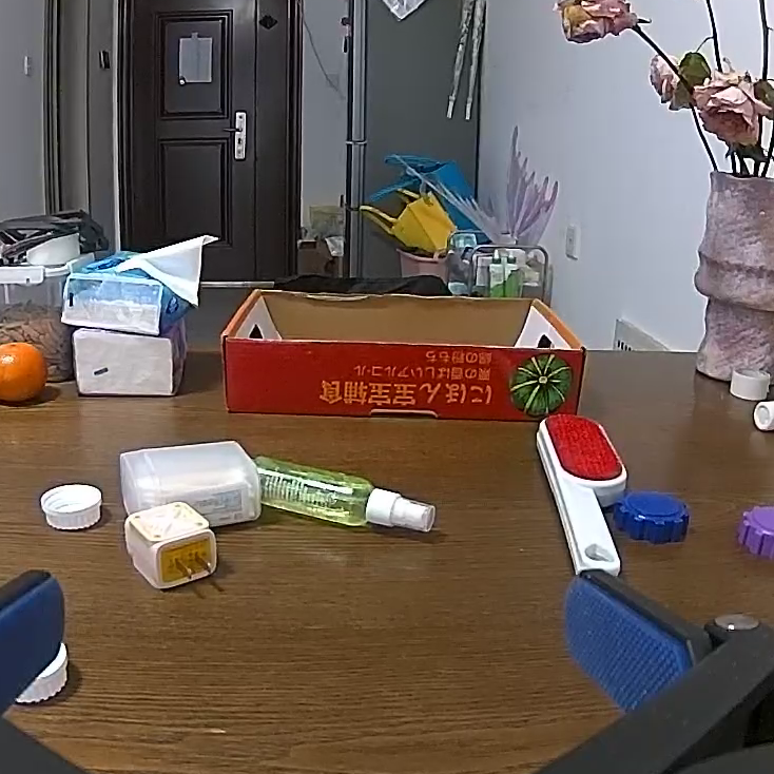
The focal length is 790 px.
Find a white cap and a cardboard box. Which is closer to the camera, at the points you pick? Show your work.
White cap: at (387, 506), depth ≈ 49.7 cm
Cardboard box: at (300, 353), depth ≈ 69.5 cm
Compare the depths: 49.7 < 69.5
Closer: white cap
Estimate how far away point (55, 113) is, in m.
3.76
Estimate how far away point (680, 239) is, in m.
1.51
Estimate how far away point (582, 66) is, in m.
2.01
